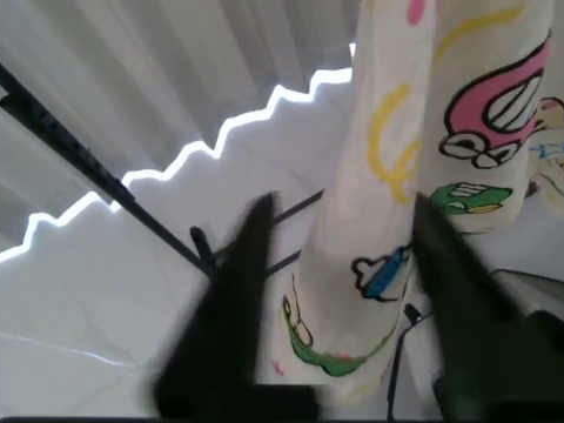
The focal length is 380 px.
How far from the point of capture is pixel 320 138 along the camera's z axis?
1319 millimetres

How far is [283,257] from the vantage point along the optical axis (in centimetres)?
113.3

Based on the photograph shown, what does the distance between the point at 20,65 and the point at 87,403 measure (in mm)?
925

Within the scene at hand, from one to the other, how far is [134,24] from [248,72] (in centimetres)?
43.4

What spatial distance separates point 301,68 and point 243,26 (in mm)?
293

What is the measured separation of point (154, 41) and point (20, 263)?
0.846m

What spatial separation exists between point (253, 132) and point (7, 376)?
1043 millimetres

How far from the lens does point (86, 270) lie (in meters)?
1.245

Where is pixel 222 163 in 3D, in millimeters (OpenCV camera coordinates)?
(-204, -165, 1351)

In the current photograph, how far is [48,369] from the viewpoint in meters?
1.105

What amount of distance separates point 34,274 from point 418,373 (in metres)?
1.204

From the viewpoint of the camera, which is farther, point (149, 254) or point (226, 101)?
point (226, 101)

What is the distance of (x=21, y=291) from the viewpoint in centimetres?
125.4

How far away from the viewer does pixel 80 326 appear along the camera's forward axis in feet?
3.784

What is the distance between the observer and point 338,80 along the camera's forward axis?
4.695 feet

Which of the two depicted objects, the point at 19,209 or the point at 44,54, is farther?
the point at 19,209

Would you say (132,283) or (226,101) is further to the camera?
(226,101)

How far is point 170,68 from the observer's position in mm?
1285

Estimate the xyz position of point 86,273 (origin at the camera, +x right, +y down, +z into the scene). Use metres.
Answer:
(-0.613, 0.195, 1.240)

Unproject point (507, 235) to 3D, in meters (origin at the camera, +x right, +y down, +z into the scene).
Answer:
(0.619, 0.067, 1.005)

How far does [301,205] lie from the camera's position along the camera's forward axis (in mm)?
1202
